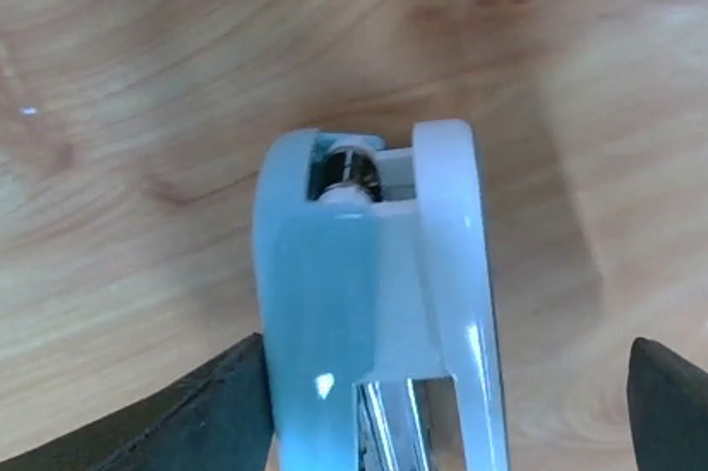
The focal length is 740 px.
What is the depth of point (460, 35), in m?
0.126
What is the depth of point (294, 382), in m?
0.126
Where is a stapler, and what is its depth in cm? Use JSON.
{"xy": [378, 327], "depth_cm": 12.1}
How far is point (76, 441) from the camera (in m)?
0.091
